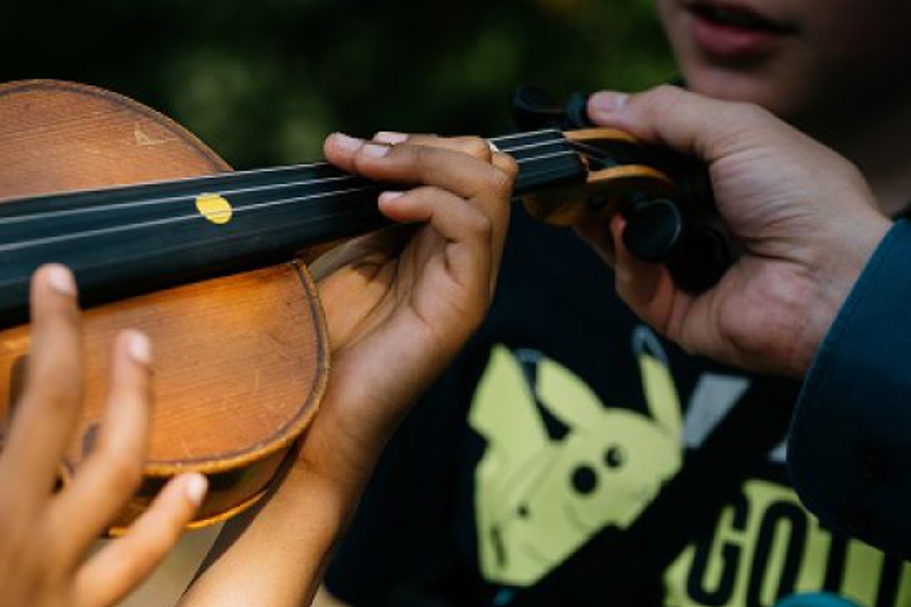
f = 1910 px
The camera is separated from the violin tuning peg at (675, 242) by 21.4 inches.
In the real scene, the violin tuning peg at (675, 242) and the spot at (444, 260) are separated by 3.1 inches, point to point.
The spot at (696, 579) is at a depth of 22.1 inches.
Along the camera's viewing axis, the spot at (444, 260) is 20.0 inches out.
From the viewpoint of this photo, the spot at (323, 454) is 19.8 inches away.
